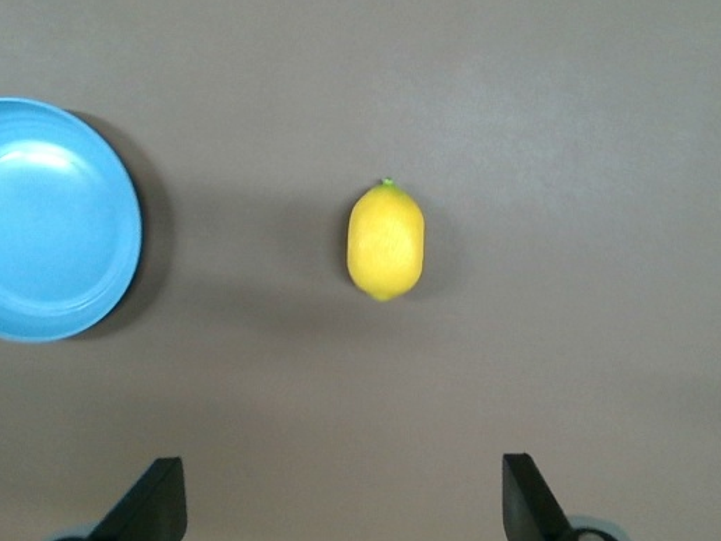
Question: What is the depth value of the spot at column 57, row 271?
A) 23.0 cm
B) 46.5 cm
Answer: B)

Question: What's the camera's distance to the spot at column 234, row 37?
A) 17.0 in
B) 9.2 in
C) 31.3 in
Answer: A)

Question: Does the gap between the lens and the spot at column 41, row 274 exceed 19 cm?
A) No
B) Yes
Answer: B)

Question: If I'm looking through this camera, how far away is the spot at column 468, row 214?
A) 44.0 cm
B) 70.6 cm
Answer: A)

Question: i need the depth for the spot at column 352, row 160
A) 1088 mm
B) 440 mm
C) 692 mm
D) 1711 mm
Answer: B)

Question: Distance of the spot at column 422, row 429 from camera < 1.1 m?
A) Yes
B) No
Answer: A)

